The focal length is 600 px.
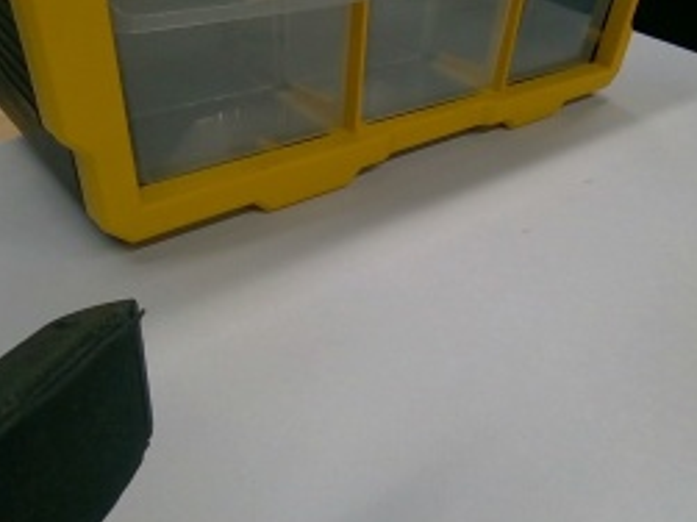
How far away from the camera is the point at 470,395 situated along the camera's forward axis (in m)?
0.211

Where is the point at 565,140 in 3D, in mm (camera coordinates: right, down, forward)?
(142, -79, 391)

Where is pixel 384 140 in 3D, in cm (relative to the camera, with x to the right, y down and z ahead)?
(2.0, -6.4, 32.3)

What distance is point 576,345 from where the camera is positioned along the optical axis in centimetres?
23.6

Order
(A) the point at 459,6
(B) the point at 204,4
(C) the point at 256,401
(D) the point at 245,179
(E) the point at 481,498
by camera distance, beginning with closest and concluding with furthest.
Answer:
(E) the point at 481,498 → (C) the point at 256,401 → (B) the point at 204,4 → (D) the point at 245,179 → (A) the point at 459,6

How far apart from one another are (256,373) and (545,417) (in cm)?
10.3

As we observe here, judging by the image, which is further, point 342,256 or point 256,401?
point 342,256

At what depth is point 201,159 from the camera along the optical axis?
271 millimetres

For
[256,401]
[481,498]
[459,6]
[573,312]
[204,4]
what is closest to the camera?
[481,498]

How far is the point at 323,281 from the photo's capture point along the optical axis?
0.842 feet

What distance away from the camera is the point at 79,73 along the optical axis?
20.8 centimetres

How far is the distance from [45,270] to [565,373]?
211 mm

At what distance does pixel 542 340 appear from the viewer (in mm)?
238

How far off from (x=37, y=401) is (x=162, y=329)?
6.54 inches

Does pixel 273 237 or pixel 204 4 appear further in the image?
pixel 273 237

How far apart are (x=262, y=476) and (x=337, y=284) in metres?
0.096

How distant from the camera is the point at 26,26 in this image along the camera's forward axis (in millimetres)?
196

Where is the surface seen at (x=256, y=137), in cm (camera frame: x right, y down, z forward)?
(-4.2, -5.7, 28.5)

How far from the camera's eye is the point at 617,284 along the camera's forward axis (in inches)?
10.67

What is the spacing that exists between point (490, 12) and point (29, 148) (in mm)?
264

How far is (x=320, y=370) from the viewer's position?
0.709 ft

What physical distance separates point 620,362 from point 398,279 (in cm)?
9.6

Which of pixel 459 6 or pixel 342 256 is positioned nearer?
pixel 342 256
